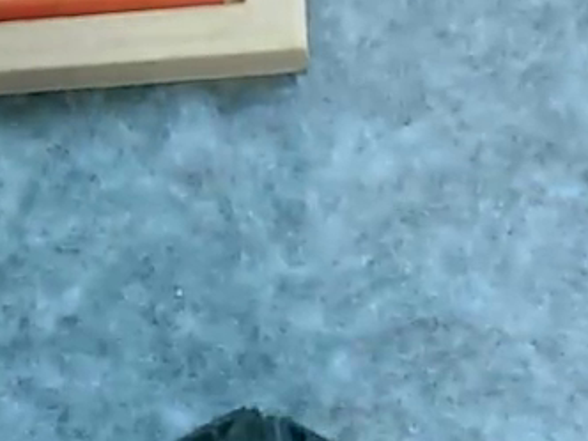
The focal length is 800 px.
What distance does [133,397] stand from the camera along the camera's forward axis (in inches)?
5.30

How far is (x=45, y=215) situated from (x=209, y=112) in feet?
0.112

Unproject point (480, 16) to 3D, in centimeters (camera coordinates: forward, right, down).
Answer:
(14.7, 3.4, -3.7)

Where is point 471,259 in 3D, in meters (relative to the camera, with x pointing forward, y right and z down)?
(0.137, 0.031, 0.007)

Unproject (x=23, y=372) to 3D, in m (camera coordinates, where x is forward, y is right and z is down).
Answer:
(0.136, -0.046, 0.026)

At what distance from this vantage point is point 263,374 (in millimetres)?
134

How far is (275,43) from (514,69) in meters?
0.043

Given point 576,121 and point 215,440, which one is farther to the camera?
point 576,121

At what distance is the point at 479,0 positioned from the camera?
148mm

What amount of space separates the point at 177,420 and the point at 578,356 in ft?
0.225

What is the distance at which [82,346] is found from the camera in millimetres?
137

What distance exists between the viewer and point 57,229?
142 millimetres

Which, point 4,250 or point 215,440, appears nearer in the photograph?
point 215,440

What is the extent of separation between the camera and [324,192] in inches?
5.56

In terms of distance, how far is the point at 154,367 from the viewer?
136 millimetres

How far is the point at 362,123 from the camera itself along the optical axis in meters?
0.144

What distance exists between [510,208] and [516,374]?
0.095 feet

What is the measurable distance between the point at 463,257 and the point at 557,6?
4.9 centimetres

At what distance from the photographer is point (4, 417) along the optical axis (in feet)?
0.442

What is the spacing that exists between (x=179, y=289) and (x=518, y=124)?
66 mm

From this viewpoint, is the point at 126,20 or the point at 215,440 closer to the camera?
the point at 215,440
